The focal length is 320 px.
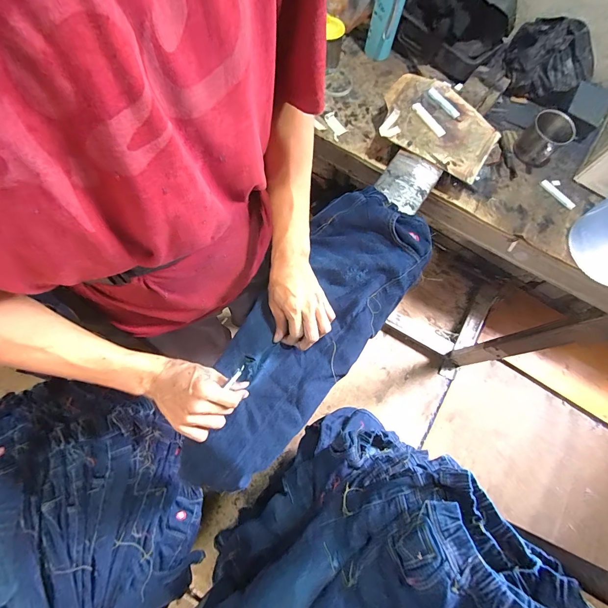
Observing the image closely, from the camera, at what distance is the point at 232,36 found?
221 millimetres

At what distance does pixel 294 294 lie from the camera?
0.465m

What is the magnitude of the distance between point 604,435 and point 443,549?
1424 millimetres

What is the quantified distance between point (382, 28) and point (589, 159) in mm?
529

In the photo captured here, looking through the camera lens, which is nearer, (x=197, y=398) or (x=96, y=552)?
(x=197, y=398)

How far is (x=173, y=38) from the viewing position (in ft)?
0.632

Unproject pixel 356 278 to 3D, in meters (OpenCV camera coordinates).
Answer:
(0.087, -0.042, 0.533)

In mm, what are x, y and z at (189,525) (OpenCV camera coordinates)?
(-284, 551, 790)

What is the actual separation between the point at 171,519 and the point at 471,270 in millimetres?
1461

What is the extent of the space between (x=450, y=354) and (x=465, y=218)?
2.731 feet

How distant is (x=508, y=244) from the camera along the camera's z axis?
68.1cm

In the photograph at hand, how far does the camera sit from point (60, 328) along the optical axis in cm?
37.5

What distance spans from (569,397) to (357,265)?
148.1 cm

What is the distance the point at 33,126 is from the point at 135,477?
0.748m

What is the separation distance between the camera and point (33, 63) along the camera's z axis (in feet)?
0.520

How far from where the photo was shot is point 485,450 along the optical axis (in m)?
1.303

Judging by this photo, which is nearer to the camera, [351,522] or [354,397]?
[351,522]

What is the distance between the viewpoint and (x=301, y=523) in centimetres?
74.6

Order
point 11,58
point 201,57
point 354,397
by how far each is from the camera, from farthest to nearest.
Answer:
point 354,397
point 201,57
point 11,58

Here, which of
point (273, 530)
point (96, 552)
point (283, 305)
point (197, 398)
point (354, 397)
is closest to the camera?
point (197, 398)

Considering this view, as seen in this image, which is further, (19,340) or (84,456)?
(84,456)

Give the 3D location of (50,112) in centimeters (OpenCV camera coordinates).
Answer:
(-14.1, -10.7, 17.7)

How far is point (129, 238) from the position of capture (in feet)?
0.967
